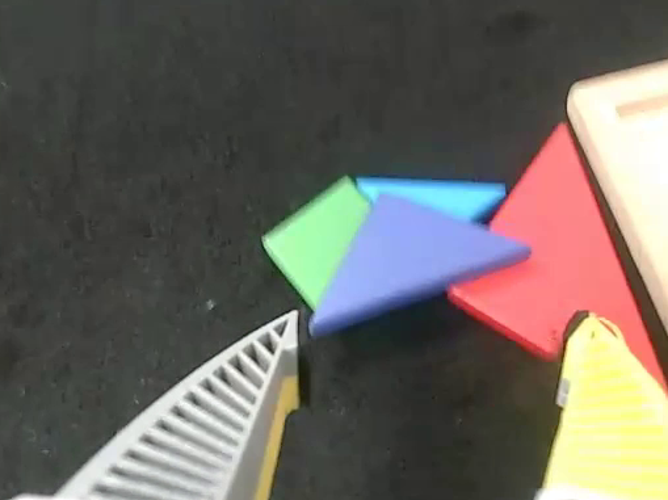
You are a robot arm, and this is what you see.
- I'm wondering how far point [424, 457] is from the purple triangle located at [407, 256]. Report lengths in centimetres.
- About 5.4 cm, straight-line.
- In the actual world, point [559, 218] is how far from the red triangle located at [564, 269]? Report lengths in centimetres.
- My estimate is 1.8 cm.
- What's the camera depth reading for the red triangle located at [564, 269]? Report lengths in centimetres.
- That's 17.2 cm.
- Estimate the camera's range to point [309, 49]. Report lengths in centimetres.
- 23.1 cm, roughly.
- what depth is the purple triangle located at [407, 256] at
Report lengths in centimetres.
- Estimated at 16.9 cm.
